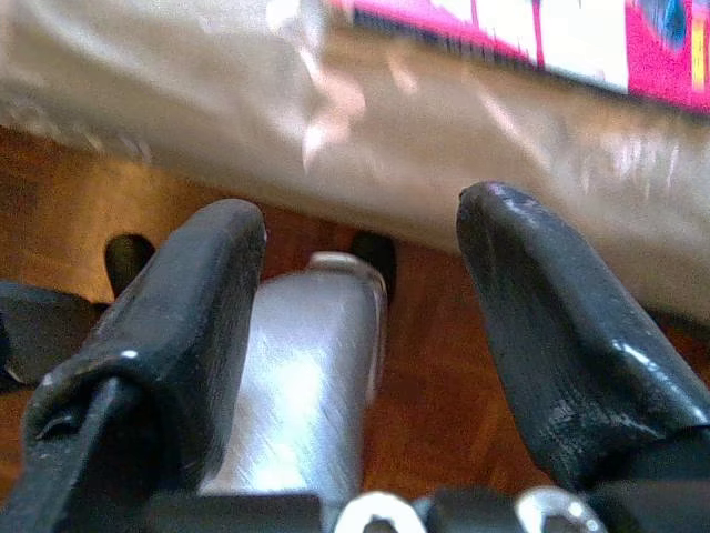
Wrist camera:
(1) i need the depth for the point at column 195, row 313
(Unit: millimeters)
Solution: That's 59 mm.
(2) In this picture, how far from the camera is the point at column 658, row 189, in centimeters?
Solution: Roughly 23.2 cm from the viewpoint.
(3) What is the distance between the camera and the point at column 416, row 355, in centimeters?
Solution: Depth: 71.5 cm.
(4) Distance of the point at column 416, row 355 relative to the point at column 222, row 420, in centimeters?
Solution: Around 67.0 cm, point to point.
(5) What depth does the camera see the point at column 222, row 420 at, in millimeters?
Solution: The depth is 68 mm.
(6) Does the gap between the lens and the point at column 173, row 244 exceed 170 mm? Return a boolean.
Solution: false
